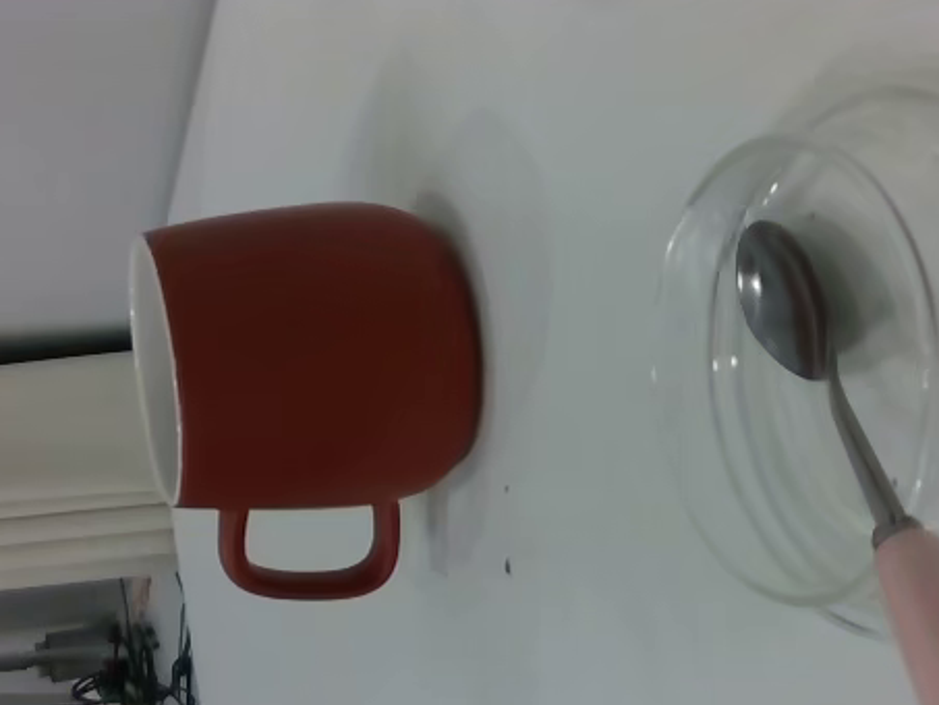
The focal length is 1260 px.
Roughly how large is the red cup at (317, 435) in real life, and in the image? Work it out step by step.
Actual span: about 12.5 cm
Opposite edges: (289, 209), (338, 598)
Span in the image = sqrt((338 - 289)^2 + (598 - 209)^2) = 392 px
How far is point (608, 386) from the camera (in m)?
0.301
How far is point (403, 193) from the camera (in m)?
0.414
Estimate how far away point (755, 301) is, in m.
0.227
